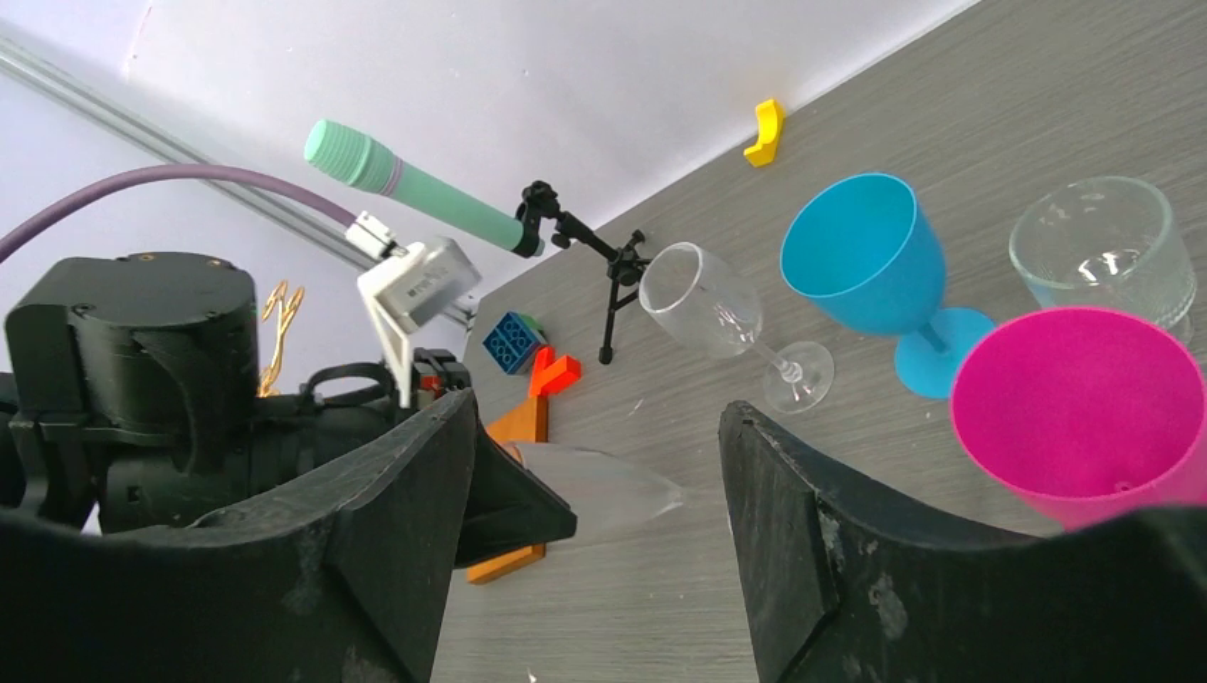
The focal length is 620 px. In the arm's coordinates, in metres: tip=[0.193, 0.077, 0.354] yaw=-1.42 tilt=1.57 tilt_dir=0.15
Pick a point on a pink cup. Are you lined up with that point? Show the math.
Pink cup: pixel (1079, 392)
Going straight down, the gripper lands at: (1046, 655)
Error right in the image ≈ 0.081 m
Error up in the image ≈ 0.082 m
Image right, in the arm's axes = (cos(yaw), sin(yaw)) = (cos(-1.42), sin(-1.42)) = (0.150, -0.989)
Image up, in the arm's axes = (-sin(yaw), cos(yaw)) = (0.989, 0.150)
Move = error right · image right + error up · image up = 0.081 · (0.150, -0.989) + 0.082 · (0.989, 0.150) = (0.093, -0.068) m
Target = tip + move = (0.193, 0.077) + (0.093, -0.068) = (0.286, 0.009) m
Length of the move = √(0.093² + (-0.068)²) = 0.115 m
Lined up (within 0.02 m)? 0.115 ≥ 0.02, so no
